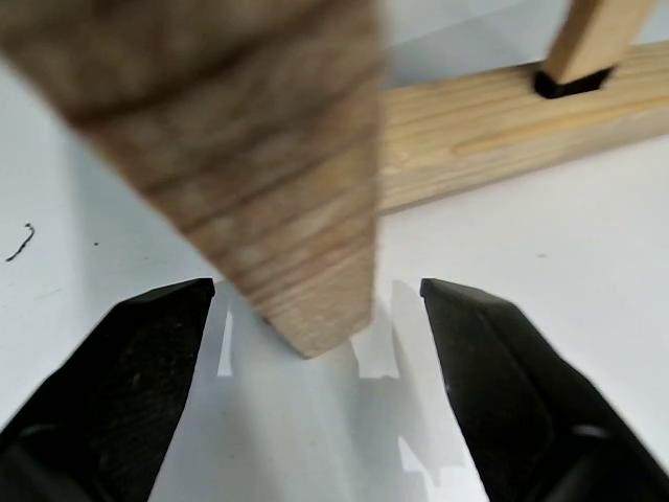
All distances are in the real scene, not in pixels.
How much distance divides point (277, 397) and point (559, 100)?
0.15 metres

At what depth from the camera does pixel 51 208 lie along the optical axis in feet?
0.46

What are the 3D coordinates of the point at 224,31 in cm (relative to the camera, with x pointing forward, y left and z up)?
(3.0, 1.0, 2.2)

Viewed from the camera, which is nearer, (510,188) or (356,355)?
(356,355)

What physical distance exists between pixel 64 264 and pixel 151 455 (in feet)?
0.34

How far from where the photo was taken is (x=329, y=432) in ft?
0.33

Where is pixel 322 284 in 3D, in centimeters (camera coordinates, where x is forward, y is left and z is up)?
(7.0, 0.1, -0.3)

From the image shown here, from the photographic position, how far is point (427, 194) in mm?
129

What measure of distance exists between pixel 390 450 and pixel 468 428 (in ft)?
0.11

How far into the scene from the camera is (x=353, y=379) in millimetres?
107

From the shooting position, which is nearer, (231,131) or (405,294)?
(231,131)

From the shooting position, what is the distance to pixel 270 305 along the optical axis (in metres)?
0.07

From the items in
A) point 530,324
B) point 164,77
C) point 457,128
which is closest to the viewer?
point 164,77

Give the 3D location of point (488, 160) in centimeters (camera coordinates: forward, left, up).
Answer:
(12.2, -6.2, 4.2)

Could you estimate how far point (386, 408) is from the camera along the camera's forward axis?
103 millimetres

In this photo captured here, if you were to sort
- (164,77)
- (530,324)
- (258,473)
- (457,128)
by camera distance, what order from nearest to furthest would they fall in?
(164,77) → (530,324) → (258,473) → (457,128)

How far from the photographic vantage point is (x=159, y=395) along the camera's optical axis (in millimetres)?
69

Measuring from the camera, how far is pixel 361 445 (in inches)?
3.89

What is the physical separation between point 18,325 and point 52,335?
1.5 centimetres

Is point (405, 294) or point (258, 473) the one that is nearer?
point (258, 473)

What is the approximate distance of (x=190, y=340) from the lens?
8.7 cm

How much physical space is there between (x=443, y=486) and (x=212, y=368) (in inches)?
3.20
